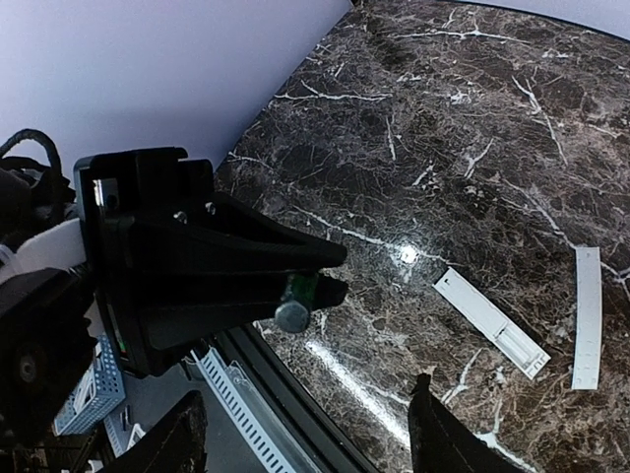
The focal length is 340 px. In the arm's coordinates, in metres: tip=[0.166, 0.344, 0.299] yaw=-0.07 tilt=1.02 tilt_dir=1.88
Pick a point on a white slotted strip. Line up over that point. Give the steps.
White slotted strip: at (587, 256)
Where the gripper would land: (446, 389)
Gap right in the picture ≈ 0.181 m
Gap up in the picture ≈ 0.109 m
Picture right, in the arm's axes = (cos(yaw), sin(yaw)) = (cos(-0.07), sin(-0.07)) = (0.998, -0.070)
Picture up, in the arm's axes = (-sin(yaw), cos(yaw)) = (0.070, 0.998)
Move = gap right * picture right + gap up * picture up = 0.181 * (0.998, -0.070) + 0.109 * (0.070, 0.998) = (0.188, 0.096) m
Goal = tip + move = (0.166, 0.344) + (0.188, 0.096) = (0.354, 0.440) m
Length of the move = sqrt(0.188^2 + 0.096^2) = 0.211 m
Lined up to begin with (within 0.02 m)? 0.211 >= 0.02, so no
